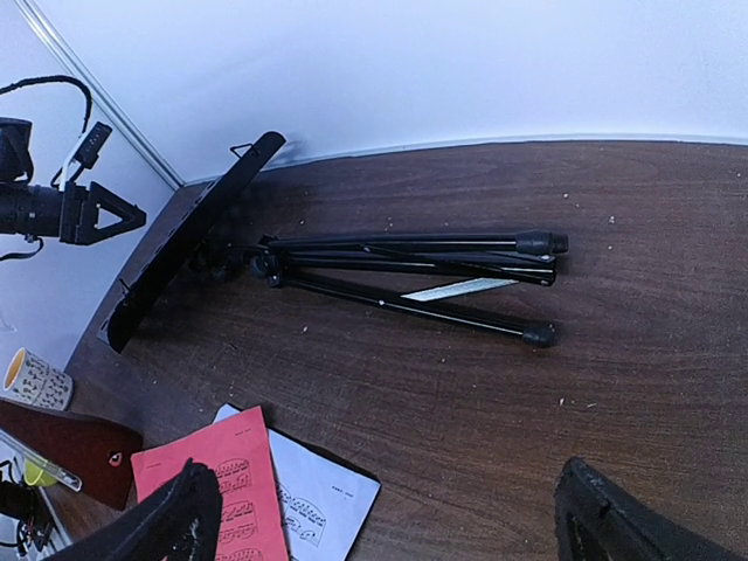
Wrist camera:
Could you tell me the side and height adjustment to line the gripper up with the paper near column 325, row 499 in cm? That's 4.7 cm left and 19.6 cm down.
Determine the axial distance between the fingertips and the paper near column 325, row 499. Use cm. 13.1 cm more.
